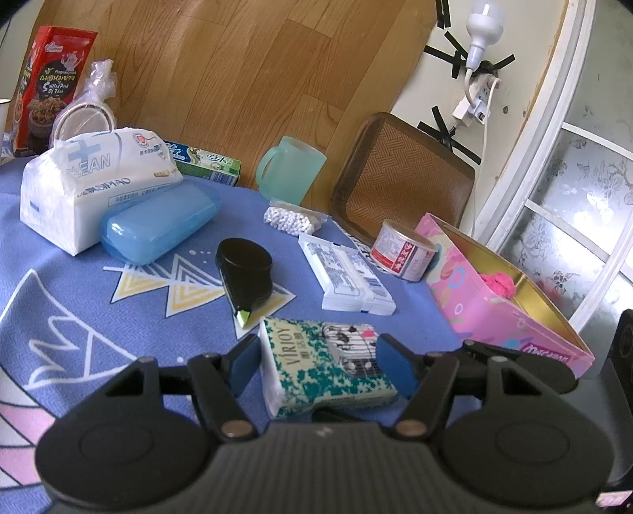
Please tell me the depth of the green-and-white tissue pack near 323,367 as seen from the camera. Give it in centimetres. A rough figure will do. Roughly 13 centimetres
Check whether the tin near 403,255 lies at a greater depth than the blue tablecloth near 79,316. Yes
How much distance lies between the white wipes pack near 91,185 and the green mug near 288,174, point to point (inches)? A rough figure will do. Roughly 12 inches
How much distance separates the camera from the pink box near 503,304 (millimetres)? Roughly 266 millimetres
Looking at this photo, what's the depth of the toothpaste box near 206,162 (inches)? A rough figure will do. Roughly 16 inches
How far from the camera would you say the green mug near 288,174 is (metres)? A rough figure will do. Roughly 0.43 metres
